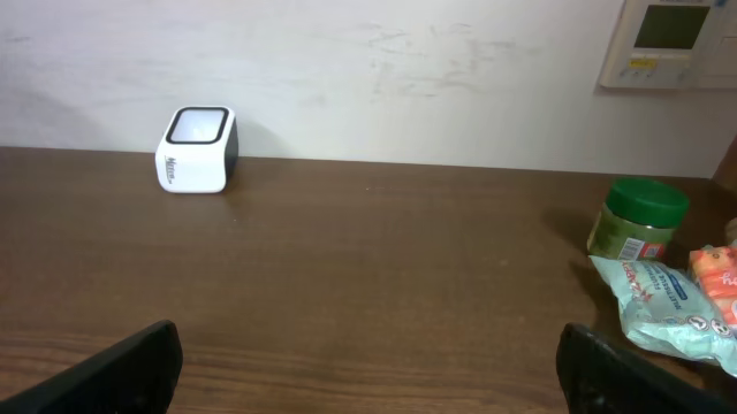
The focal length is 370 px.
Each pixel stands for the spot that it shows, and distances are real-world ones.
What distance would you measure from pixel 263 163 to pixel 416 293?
364mm

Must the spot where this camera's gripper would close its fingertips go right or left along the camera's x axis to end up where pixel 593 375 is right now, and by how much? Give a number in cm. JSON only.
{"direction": "right", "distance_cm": 4.9}

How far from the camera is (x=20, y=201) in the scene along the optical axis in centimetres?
47.9

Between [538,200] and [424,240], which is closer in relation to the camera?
[424,240]

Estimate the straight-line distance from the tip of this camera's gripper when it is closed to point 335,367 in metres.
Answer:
0.209

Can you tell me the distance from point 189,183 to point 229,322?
0.254 metres

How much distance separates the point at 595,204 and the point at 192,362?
0.534 m

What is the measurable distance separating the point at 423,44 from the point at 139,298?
47.5cm

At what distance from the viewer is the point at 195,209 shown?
0.477 meters

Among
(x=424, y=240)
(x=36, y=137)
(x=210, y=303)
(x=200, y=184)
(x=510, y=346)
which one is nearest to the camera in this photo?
(x=510, y=346)

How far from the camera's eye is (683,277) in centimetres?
32.7

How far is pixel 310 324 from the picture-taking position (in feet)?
1.046

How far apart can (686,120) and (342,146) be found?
0.537 meters

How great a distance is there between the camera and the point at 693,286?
0.317 meters

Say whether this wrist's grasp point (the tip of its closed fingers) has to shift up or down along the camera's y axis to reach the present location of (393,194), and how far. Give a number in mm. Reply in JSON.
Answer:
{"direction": "up", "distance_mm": 51}

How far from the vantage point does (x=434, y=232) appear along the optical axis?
1.476 ft

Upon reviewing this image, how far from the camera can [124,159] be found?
0.607 meters

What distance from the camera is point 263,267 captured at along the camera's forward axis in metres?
0.383

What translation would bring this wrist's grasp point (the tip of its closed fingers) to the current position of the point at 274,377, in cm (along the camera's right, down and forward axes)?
(-6.7, 9.1, 17.9)

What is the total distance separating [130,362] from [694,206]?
69.3 centimetres

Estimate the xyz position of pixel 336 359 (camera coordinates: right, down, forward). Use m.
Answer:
(-0.022, 0.119, 0.289)

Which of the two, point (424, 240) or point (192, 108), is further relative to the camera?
point (192, 108)

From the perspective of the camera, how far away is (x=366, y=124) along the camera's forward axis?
60.3 centimetres

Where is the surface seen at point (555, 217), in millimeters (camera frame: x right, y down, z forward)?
(251, 15, 491)

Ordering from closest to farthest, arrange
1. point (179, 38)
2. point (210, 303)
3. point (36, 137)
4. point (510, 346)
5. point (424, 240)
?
point (510, 346), point (210, 303), point (424, 240), point (179, 38), point (36, 137)

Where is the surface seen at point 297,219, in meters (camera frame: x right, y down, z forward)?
(-0.084, 0.016, 0.466)

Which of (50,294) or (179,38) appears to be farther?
(179,38)
